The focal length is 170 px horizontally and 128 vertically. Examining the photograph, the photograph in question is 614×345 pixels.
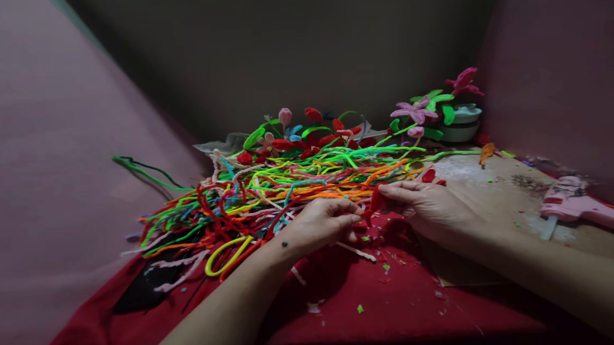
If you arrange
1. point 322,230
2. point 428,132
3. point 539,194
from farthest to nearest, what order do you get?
point 428,132 → point 539,194 → point 322,230

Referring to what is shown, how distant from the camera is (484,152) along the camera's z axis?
31.8 centimetres

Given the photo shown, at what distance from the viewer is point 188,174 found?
1.629 feet

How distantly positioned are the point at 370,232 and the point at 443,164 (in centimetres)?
25.6

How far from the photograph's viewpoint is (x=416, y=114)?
343mm

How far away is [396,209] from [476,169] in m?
0.226

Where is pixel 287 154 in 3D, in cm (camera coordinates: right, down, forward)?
(-4.7, -6.0, 45.2)

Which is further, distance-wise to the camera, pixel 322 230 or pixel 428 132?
pixel 428 132

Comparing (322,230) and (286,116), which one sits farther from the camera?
(286,116)

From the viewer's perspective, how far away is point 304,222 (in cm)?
18.4

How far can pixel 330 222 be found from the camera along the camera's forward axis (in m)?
0.186

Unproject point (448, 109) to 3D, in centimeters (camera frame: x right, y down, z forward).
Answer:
(29.9, -17.7, 33.3)

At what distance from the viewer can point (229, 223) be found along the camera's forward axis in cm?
32.3

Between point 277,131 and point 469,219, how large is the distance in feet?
1.553

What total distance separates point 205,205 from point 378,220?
321 mm

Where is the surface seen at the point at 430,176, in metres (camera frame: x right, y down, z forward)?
(0.245, 0.009, 0.306)

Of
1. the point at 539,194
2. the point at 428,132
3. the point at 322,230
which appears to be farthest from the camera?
the point at 428,132

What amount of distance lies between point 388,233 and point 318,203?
138 mm

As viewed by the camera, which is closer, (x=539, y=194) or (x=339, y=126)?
(x=539, y=194)

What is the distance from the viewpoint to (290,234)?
0.583 ft

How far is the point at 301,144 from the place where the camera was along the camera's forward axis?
41.7 centimetres

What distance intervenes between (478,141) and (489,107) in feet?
0.323

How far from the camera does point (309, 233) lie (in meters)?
0.173
